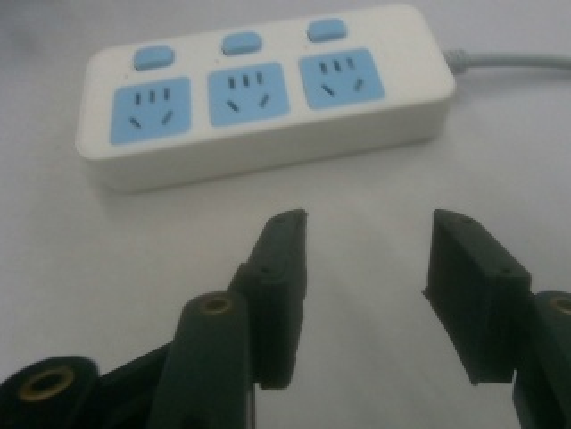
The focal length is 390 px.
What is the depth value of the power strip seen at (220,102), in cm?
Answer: The z-distance from the camera to the power strip seen at (220,102) is 16.9 cm.
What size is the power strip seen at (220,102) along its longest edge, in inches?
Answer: From one end to the other, the power strip seen at (220,102) is roughly 6.5 in.
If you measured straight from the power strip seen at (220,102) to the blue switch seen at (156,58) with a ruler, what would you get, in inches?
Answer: The Euclidean distance from the power strip seen at (220,102) to the blue switch seen at (156,58) measures 1.8 in.
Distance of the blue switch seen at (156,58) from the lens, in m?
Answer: The blue switch seen at (156,58) is at a depth of 0.183 m.
